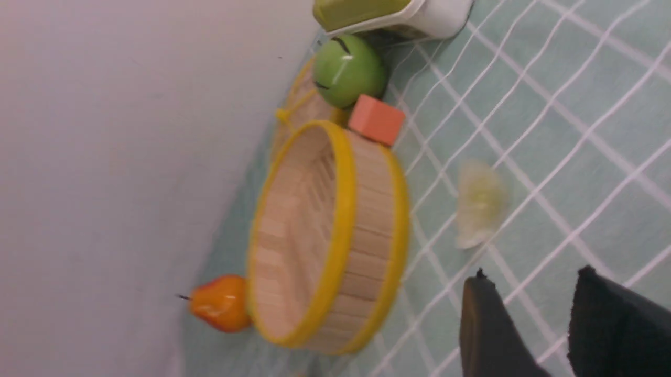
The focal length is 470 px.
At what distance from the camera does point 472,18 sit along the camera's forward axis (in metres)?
0.404

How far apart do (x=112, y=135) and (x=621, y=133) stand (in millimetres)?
800

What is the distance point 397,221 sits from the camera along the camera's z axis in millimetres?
394

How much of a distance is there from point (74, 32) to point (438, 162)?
61.1 cm

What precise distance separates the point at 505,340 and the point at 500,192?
0.761 feet

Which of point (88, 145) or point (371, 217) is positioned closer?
point (371, 217)

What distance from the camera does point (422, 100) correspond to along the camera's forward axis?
432 millimetres

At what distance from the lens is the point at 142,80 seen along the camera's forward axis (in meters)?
0.775

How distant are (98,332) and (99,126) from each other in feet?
2.000

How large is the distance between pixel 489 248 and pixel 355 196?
11.5 centimetres

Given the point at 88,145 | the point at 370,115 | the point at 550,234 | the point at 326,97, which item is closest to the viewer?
the point at 550,234

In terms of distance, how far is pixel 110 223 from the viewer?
0.958 meters

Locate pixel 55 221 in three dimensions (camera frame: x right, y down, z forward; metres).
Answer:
(-0.557, 0.047, 0.920)

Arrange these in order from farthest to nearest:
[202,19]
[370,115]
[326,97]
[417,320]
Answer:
1. [202,19]
2. [326,97]
3. [370,115]
4. [417,320]

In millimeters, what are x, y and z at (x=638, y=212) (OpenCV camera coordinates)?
(143, 8, 233)

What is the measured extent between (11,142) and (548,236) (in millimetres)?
859

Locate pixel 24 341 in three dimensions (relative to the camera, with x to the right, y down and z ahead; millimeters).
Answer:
(-751, 338, 1115)

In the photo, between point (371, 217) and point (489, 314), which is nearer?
point (489, 314)

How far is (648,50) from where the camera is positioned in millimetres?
254

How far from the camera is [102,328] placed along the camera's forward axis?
1.169m

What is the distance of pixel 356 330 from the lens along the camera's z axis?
1.329ft

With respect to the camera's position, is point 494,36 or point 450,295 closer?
point 450,295

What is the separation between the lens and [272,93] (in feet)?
2.727
